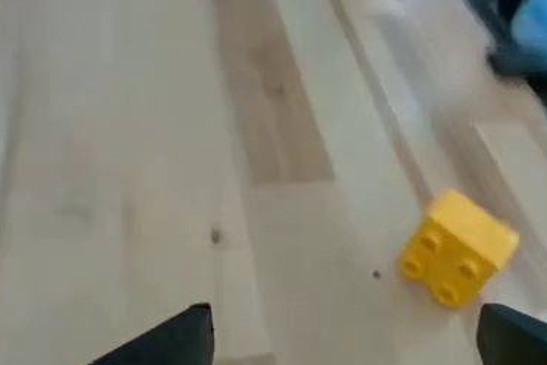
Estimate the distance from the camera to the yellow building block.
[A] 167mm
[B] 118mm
A

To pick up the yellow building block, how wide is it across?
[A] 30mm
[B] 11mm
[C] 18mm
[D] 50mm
A

